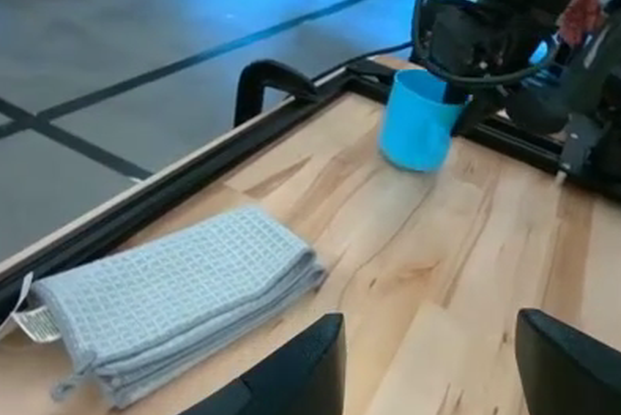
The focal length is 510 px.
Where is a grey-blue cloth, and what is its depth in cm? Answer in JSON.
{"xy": [153, 305], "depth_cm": 33.4}
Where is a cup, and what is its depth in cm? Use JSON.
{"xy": [420, 119], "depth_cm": 52.7}
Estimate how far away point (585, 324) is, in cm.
45.7
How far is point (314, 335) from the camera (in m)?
0.092
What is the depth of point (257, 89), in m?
0.621
